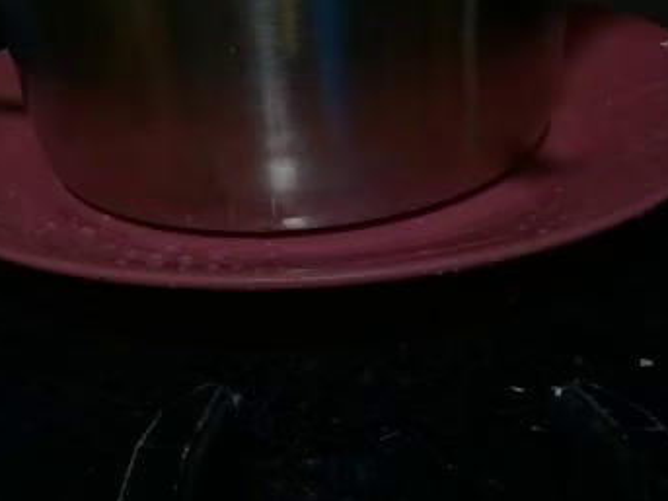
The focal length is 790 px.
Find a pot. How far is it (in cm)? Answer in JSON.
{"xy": [275, 51], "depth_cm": 16.6}
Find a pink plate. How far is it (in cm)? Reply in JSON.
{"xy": [647, 114], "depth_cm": 18.2}
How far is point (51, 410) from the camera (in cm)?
12.6
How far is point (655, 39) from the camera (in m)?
0.191
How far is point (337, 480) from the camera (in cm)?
11.6
